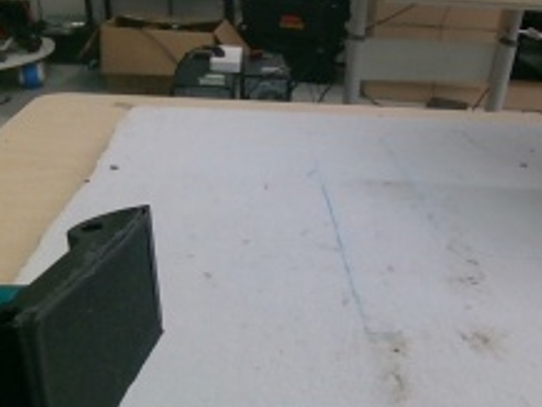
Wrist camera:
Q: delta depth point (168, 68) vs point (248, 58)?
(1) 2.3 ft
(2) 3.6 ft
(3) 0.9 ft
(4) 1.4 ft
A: (1) 2.3 ft
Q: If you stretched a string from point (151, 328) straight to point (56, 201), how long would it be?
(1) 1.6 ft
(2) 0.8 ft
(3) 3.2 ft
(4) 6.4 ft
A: (2) 0.8 ft
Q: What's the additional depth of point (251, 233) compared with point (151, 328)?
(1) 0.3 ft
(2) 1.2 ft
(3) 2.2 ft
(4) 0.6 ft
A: (4) 0.6 ft
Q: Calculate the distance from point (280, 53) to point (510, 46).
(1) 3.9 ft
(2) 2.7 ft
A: (1) 3.9 ft
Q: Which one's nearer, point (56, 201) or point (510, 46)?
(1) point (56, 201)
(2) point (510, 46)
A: (1) point (56, 201)
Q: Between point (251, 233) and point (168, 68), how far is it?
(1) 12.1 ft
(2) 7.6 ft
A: (2) 7.6 ft
